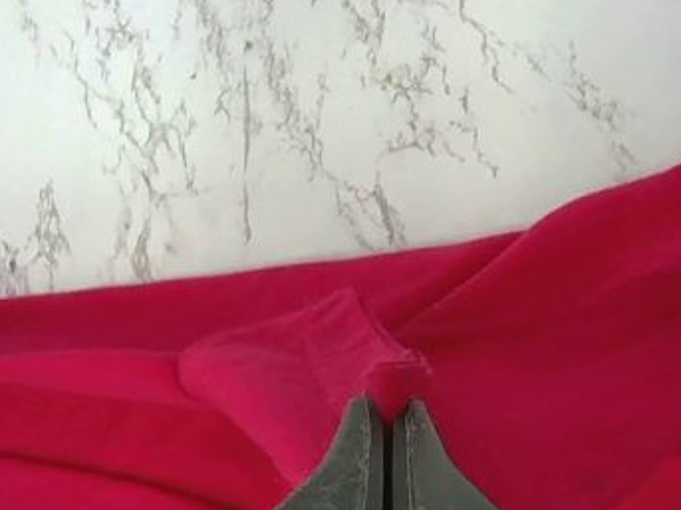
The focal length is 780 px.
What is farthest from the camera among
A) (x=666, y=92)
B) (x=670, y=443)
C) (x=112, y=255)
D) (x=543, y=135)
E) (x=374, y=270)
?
(x=112, y=255)

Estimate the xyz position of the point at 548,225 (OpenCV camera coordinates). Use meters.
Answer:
(0.074, -0.010, 0.270)

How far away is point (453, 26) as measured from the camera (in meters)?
0.327

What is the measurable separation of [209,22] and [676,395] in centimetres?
29.4

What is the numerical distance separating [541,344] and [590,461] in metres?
0.048

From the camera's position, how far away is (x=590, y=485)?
0.227 m

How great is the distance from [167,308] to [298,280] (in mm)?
79

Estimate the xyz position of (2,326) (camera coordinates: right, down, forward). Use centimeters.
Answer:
(-19.1, 4.1, 45.3)

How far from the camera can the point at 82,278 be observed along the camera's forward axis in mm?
439

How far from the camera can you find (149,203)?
1.369ft

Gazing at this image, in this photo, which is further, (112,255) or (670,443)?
(112,255)

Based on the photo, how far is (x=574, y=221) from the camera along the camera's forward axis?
0.265 meters

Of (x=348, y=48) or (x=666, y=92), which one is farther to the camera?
(x=348, y=48)

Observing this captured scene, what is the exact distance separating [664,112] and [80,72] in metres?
0.331

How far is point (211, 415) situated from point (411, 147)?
156 mm

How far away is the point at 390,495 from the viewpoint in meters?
0.099

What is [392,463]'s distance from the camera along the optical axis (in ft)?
0.364

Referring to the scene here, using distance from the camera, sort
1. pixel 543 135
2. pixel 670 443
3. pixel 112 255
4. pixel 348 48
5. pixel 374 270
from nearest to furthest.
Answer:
1. pixel 670 443
2. pixel 543 135
3. pixel 374 270
4. pixel 348 48
5. pixel 112 255

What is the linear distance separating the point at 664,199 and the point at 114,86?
0.311 m

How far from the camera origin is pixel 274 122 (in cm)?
37.5

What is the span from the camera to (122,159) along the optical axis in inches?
17.08

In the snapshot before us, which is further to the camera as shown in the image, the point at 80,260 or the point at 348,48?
the point at 80,260

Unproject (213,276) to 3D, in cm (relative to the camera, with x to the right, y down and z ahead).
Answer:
(-6.1, 1.1, 38.2)
